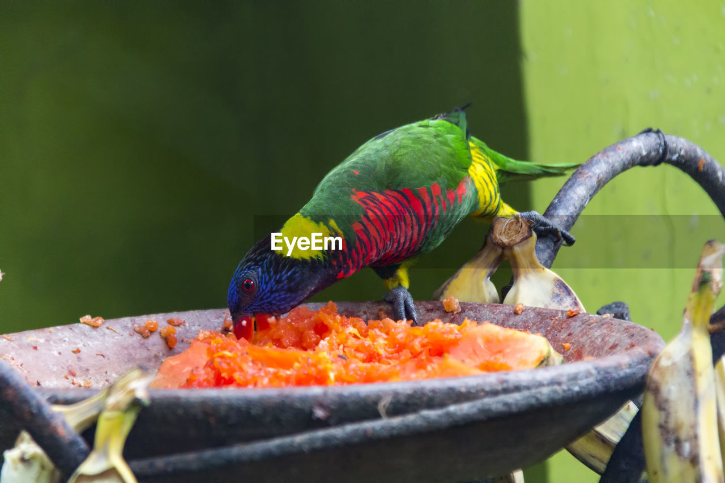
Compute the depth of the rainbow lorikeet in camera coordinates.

Around 19.1 inches.

